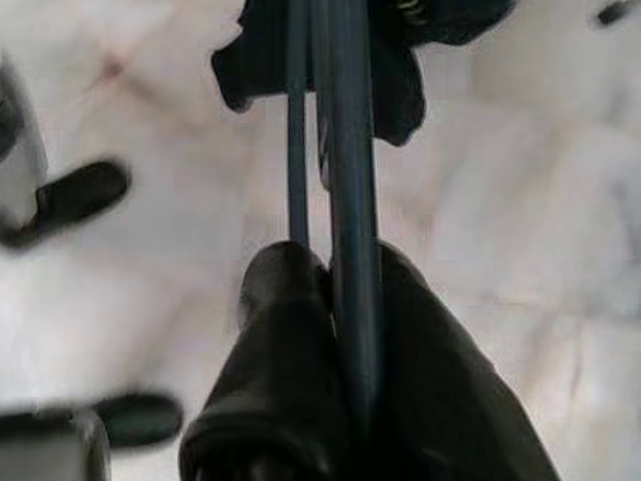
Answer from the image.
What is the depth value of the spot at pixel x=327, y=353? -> Approx. 65 millimeters.
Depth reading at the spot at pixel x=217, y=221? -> Approx. 713 millimeters.
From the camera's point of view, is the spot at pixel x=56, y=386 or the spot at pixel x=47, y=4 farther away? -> The spot at pixel x=47, y=4.
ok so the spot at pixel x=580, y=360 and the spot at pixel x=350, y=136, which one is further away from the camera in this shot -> The spot at pixel x=580, y=360.
